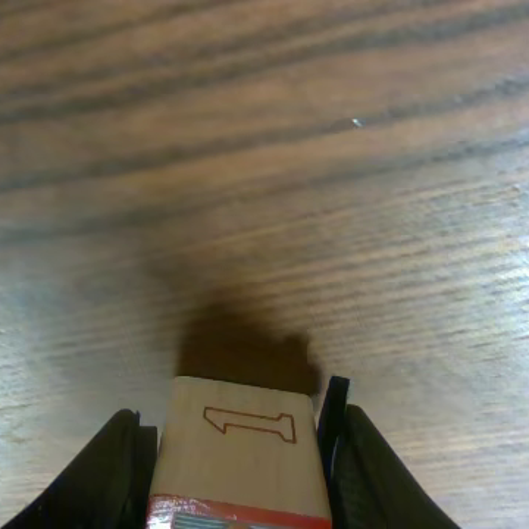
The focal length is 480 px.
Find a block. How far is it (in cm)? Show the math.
Pixel: (237, 470)
Endpoints: (161, 451), (318, 453)
Size in pixels = √((318 - 161)² + (453 - 451)²) = 157 px
Physical size ≈ 2.8 cm
Depth = focal length × physical size / size in pixels = 480 × 2.8 / 157 = 8.6 cm
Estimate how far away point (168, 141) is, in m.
0.082
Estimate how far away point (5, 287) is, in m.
0.098
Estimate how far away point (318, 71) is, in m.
0.076
